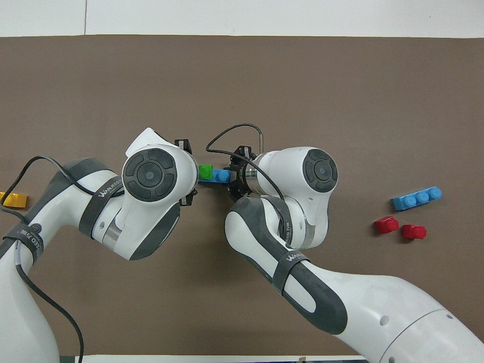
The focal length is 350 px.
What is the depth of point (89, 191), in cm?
47.1
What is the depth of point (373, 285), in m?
0.420
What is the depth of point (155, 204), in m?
0.445
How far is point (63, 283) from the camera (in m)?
0.817
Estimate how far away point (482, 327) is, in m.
0.814
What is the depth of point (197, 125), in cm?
87.8
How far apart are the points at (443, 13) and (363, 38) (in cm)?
23.3
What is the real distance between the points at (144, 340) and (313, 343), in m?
0.400
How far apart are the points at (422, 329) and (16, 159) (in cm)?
91.7
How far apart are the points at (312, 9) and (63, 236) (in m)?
0.860
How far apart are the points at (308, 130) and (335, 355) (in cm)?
54.3
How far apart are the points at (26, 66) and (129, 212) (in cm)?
67.4
